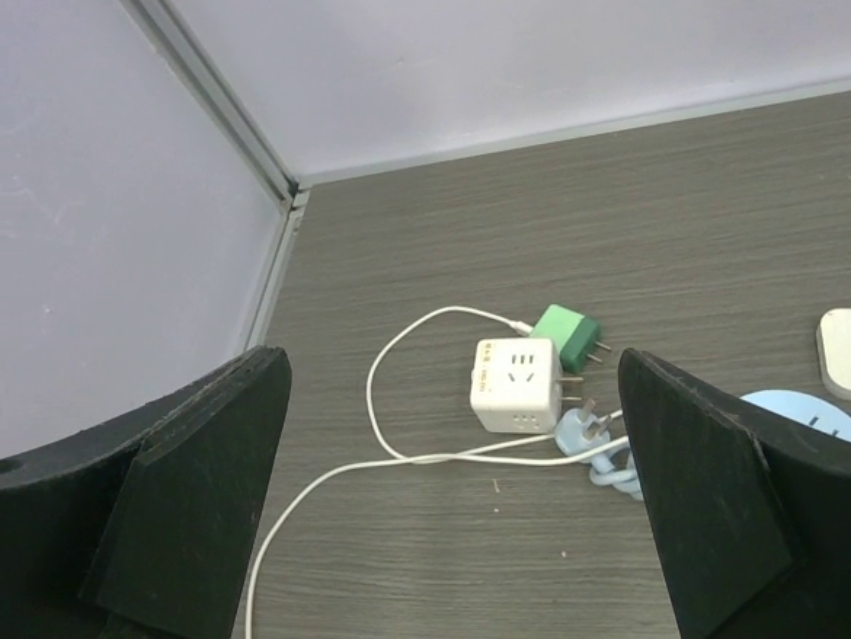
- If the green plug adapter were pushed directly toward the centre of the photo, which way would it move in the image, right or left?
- left
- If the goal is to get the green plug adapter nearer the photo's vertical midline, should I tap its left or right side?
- right
